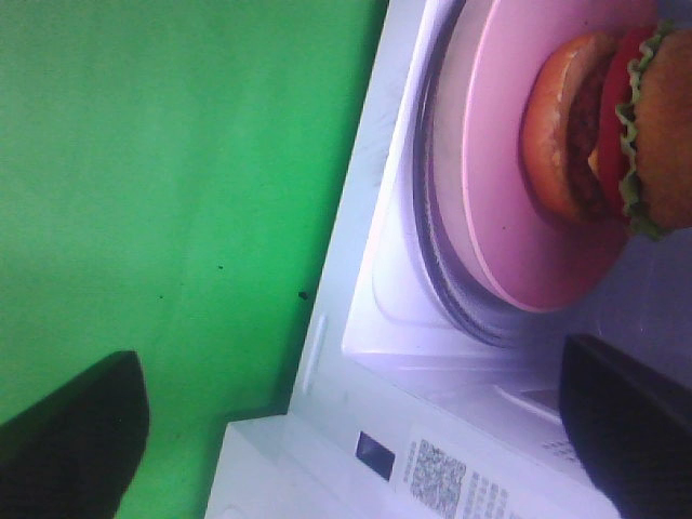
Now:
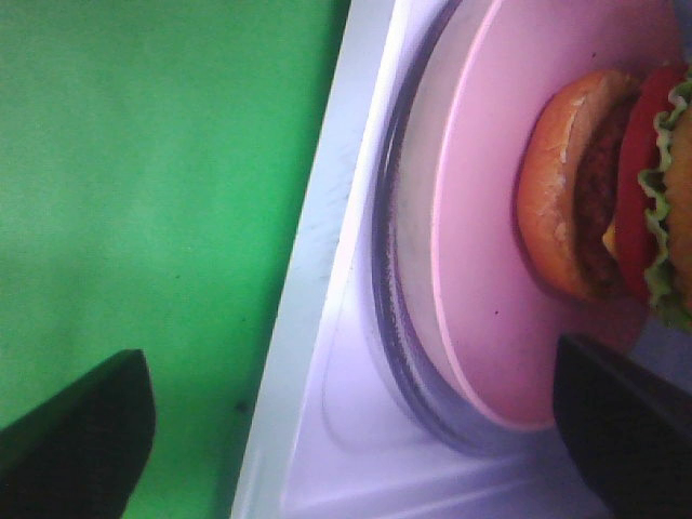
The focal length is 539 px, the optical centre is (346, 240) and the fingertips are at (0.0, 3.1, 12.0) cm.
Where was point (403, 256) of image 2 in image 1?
[439, 161]
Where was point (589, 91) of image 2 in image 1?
[580, 47]
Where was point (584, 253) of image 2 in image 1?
[574, 176]
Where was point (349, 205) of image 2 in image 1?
[396, 129]
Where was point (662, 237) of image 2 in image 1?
[632, 155]
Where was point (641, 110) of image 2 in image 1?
[619, 59]
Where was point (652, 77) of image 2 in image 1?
[628, 35]
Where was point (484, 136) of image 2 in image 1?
[498, 81]
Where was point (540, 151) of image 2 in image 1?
[541, 94]
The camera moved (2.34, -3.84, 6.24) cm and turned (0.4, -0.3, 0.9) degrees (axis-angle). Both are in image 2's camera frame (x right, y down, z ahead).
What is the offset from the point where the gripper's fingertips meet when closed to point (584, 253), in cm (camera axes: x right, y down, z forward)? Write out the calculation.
Match in image 1: (574, 176)
Lens distortion: small
With the camera's turn undone = (574, 176) rotated by (-0.4, 0.3, -0.9) degrees = (576, 176)
Disparity in y = 176 - 253 = -77 px
Pixels from centre = 176 - 240 = -64 px
Depth = (focal length · move down - pixels from centre · move ahead) / disparity = (539 · (-3.84) - (-64) · 6.24) / (-77) = (-2069.76 - (-399.36)) / (-77) = -1670.4 / (-77) = 21.7 cm
Right of the camera = (x - centre x) · depth / focal length = (584 - 346) · 21.7 / 539 = 9.6 cm
Down from the camera = (y - centre y) · depth / focal length = (253 - 240) · 21.7 / 539 = 0.5 cm
From the fingertips = (right, down, depth) - fingertips = (9.6, 0.5, 21.7) - (0.0, 3.1, 12.0) = (9.6, -2.6, 9.7) cm
Would the fingertips close on that exact spot? no
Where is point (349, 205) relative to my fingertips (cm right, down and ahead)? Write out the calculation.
Match in image 1: (396, 129)
Lens distortion: small
With the camera's turn undone = (396, 129) rotated by (-0.4, 0.3, -0.9) degrees = (397, 132)
Disparity in y = 132 - 205 = -73 px
Pixels from centre = 132 - 240 = -108 px
Depth = (focal length · move down - pixels from centre · move ahead) / disparity = (539 · (-3.84) - (-108) · 6.24) / (-73) = (-2069.76 - (-673.92)) / (-73) = -1395.84 / (-73) = 19.1 cm
Right of the camera = (x - centre x) · depth / focal length = (349 - 346) · 19.1 / 539 = 0.1 cm
Down from the camera = (y - centre y) · depth / focal length = (205 - 240) · 19.1 / 539 = -1.2 cm
From the fingertips = (right, down, depth) - fingertips = (0.1, -1.2, 19.1) - (0.0, 3.1, 12.0) = (0.1, -4.3, 7.1) cm
Would the fingertips close on that exact spot? no
